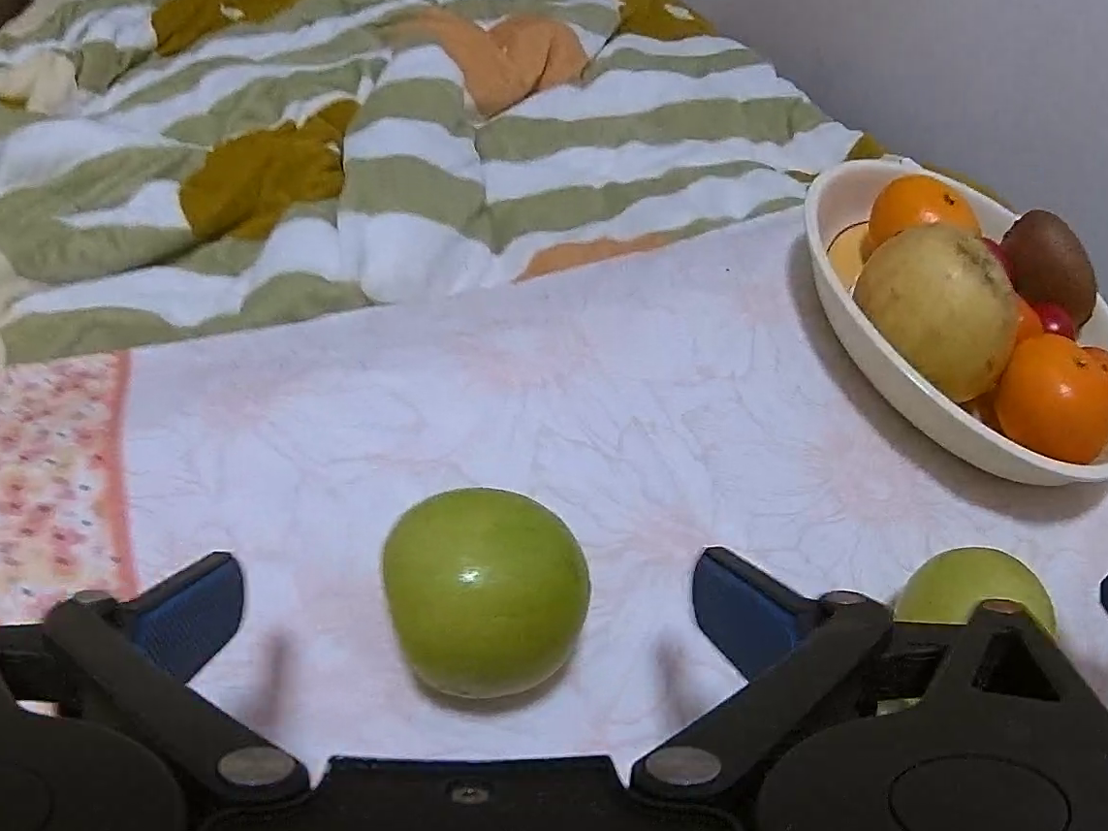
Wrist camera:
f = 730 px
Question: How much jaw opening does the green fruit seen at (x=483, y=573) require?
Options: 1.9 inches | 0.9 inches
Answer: 1.9 inches

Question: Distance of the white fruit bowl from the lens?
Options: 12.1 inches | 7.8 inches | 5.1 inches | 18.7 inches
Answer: 12.1 inches

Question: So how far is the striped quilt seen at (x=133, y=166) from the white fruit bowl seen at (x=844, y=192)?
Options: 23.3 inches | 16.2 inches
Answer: 23.3 inches

